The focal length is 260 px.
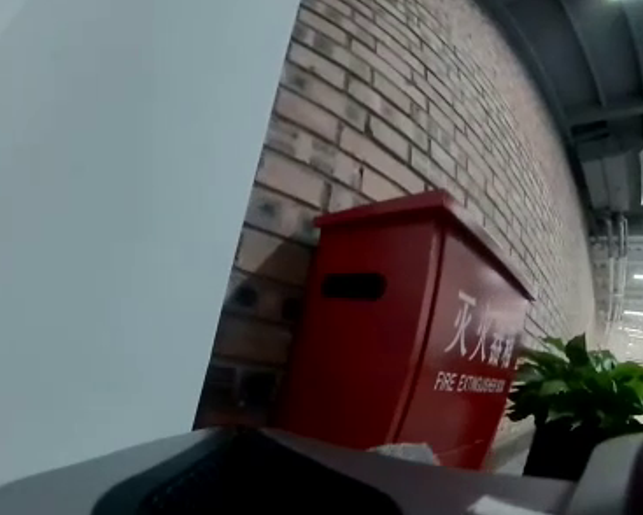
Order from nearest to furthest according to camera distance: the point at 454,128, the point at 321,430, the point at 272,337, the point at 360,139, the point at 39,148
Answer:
the point at 39,148 < the point at 321,430 < the point at 272,337 < the point at 360,139 < the point at 454,128

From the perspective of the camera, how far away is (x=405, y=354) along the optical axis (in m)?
0.225

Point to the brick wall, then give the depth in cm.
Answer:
[410,77], 61.8 cm

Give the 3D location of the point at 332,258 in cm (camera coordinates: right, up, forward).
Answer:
(1.4, -0.1, 35.5)

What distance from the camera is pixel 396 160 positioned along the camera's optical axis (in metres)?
0.539

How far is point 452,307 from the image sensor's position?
0.255m

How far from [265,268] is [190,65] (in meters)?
0.262

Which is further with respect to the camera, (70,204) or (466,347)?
(466,347)

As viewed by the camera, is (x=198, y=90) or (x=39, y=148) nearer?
(x=39, y=148)

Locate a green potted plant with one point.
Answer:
[579,382]

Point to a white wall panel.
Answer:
(27, 200)

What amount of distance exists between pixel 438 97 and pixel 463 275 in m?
0.636

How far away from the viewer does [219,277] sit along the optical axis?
14.1cm

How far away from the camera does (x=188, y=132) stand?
13.2 cm

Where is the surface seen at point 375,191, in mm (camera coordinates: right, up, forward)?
(99, 118, 495)

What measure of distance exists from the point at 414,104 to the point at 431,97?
0.351ft

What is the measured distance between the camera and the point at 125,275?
0.103 meters

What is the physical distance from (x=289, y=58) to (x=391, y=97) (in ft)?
0.799

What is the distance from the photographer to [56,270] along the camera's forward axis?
0.081 metres

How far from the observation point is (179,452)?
0.061m
